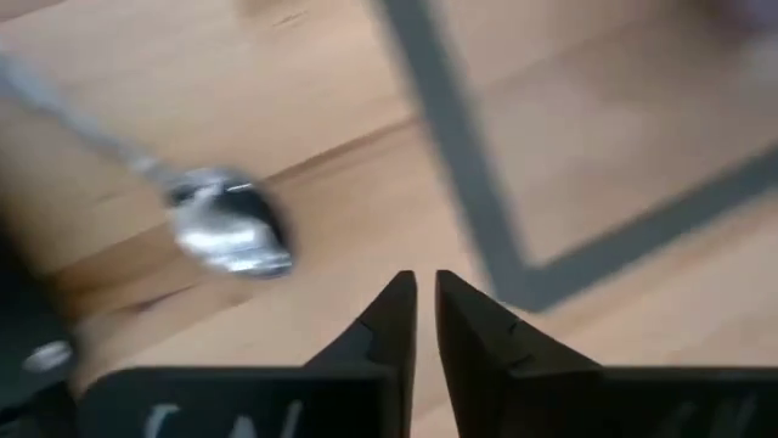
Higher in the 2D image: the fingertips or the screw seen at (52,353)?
The fingertips
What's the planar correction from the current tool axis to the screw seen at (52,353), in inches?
Left 5.8 in; down 1.9 in
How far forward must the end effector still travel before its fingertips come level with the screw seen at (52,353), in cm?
Approximately 3.2 cm
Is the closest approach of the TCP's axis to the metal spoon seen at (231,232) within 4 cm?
No
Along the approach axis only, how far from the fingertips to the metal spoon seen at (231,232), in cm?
Approximately 6.6 cm
